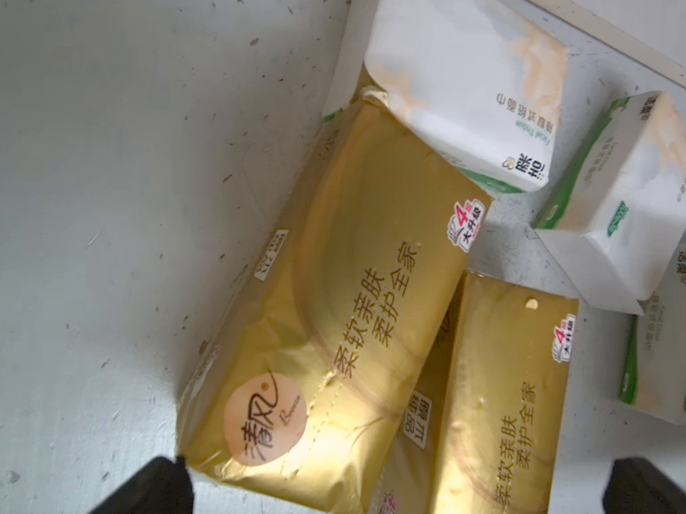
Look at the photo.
> Would a hand coming straight in from the right edge of the frame pass the white pack at <465, 70>'s horizontal position before reaching the gold tissue pack at <294, 400>'s?
yes
> Suppose the image is rotated 180 degrees. Which of the gold tissue pack at <294, 400> or the white pack at <465, 70> would end up nearer the bottom edge?
the white pack
> If the white pack at <465, 70> were exchanged with the gold tissue pack at <294, 400>, would the white pack at <465, 70> have to travel leftward in the camera's view?
yes
